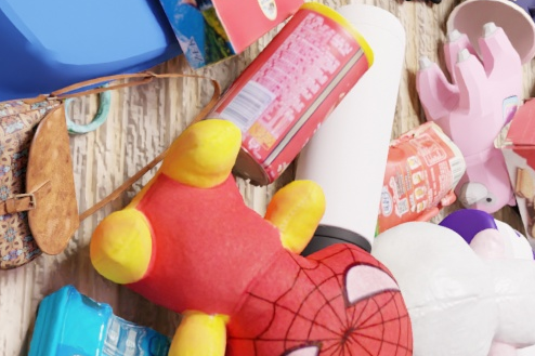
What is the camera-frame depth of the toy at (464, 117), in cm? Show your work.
Edge pixels: (488, 22), (488, 212)
True size across the line of sight ~ 17.3 cm
Apparent size = 212 - 22 = 190 px
Focal length ~ 990 px
Depth = focal length * true size / apparent size = 990 * 17.3 / 190 = 90.1 cm
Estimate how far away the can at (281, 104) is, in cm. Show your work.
Edge pixels: (353, 26), (234, 171)
True size across the line of sight ~ 13.2 cm
Apparent size = sqrt((353 - 234)**2 + (171 - 26)**2) = 188 px
Depth = focal length * true size / apparent size = 990 * 13.2 / 188 = 69.5 cm
